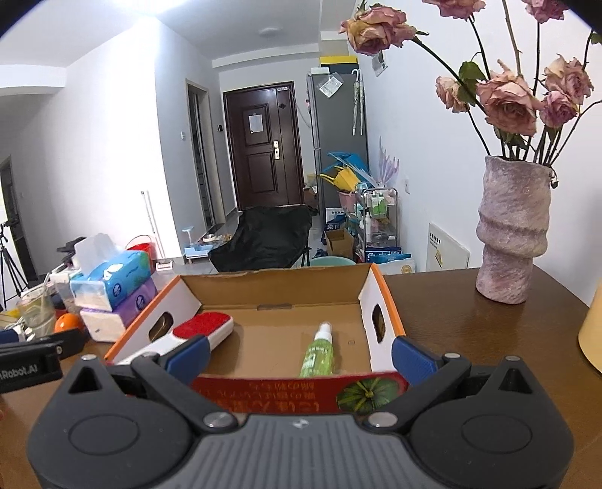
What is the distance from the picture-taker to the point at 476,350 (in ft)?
1.034

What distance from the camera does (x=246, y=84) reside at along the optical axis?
12.259ft

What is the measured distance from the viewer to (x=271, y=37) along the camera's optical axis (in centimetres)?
285.1

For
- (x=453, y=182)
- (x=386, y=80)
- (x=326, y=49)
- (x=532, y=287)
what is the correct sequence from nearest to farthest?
(x=532, y=287) → (x=453, y=182) → (x=386, y=80) → (x=326, y=49)

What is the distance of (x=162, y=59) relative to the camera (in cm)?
198.4

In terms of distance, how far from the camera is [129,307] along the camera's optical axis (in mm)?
404

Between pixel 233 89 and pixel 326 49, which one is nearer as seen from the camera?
pixel 326 49

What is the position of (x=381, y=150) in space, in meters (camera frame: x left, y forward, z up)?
(-0.660, 2.120, 1.013)

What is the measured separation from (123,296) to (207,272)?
216.7 cm

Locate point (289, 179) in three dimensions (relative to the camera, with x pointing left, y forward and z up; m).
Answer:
(0.220, 4.461, 1.527)

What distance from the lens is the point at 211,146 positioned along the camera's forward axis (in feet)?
11.642

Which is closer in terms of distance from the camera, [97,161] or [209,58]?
[97,161]

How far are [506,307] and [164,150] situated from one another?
9.373 ft

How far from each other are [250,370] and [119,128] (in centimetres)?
293.4

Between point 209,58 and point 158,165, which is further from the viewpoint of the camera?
point 209,58

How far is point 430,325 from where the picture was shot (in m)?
0.379

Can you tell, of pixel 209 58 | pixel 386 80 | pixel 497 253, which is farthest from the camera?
pixel 209 58

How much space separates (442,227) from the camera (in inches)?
47.92

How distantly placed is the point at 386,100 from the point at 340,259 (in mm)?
1276

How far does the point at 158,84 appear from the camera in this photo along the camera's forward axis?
2013 mm

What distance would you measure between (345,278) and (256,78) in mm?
4566

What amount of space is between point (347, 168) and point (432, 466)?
8.666 ft

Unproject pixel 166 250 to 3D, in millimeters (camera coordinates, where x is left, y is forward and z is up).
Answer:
(1400, 2659, 218)
